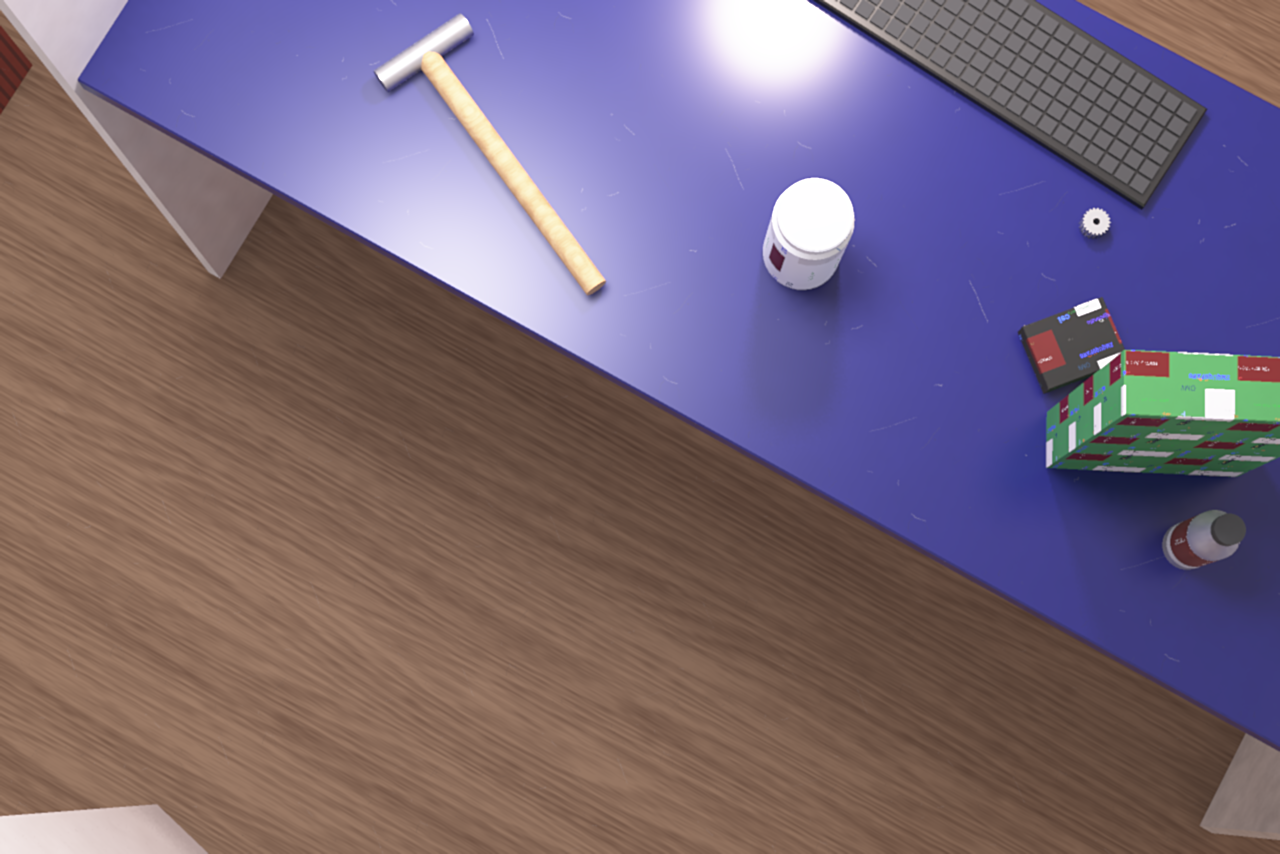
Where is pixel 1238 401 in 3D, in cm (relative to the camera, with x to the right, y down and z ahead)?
(52.3, -2.2, 171.6)

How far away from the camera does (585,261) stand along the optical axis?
2.019 m

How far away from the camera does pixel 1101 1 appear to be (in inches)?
116.86

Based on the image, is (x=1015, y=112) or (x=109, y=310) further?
(x=109, y=310)

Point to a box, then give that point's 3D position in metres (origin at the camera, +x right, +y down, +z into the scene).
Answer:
(1071,344), at (0.442, -0.085, 2.011)

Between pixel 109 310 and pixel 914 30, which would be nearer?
pixel 914 30

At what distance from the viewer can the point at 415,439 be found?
283.4 cm

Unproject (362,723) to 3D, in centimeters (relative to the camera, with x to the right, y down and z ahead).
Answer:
(-39.1, 41.7, 276.3)

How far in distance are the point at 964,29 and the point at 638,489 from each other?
971 millimetres

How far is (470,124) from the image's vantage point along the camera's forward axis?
204.3 centimetres

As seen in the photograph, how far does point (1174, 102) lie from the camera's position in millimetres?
2068

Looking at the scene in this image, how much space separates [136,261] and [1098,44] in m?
1.465

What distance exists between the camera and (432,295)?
9.419 feet

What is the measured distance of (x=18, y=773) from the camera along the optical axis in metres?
2.742

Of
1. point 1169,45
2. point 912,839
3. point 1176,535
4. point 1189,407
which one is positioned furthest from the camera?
point 1169,45

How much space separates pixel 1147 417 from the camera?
1722 mm

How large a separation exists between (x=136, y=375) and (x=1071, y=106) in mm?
1439

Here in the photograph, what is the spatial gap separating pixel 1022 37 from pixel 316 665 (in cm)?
133.8
